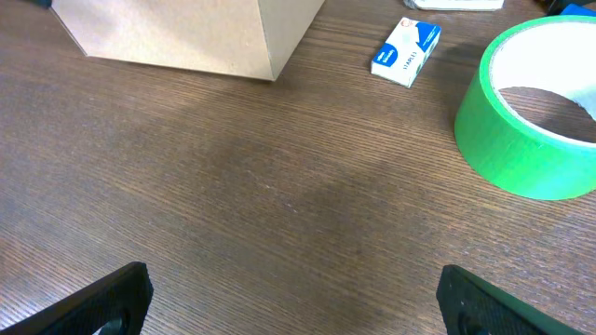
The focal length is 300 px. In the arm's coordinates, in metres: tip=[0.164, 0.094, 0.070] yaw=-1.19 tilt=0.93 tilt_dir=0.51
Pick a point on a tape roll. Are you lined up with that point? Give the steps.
Tape roll: pixel (536, 163)
Going straight down, the gripper lands at: (321, 298)
Offset right in the image: about 0.113 m
Offset up in the image: about 0.058 m
Image right, in the arm's axes = (cos(yaw), sin(yaw)) = (cos(-1.19), sin(-1.19)) = (0.372, -0.928)
Image up, in the arm's axes = (-sin(yaw), cos(yaw)) = (0.928, 0.372)
Move = offset right * image right + offset up * image up = 0.113 * (0.372, -0.928) + 0.058 * (0.928, 0.372) = (0.096, -0.083) m
Goal = tip + move = (0.164, 0.094) + (0.096, -0.083) = (0.260, 0.011) m
Length of the move = sqrt(0.096^2 + (-0.083)^2) = 0.127 m
Lined up (within 0.02 m)? 0.127 >= 0.02, so no
